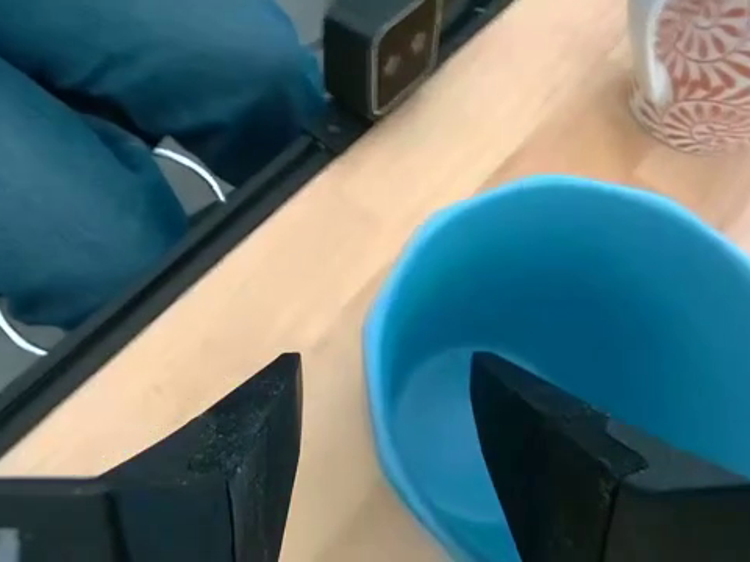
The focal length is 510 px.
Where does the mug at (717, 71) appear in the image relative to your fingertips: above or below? Above
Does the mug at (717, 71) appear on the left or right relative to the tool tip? Right
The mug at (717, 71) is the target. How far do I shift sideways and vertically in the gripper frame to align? Right by 0.137 meters; up by 0.065 meters
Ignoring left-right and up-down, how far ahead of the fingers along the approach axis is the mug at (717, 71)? 0.119 meters
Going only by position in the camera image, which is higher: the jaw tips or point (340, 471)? The jaw tips
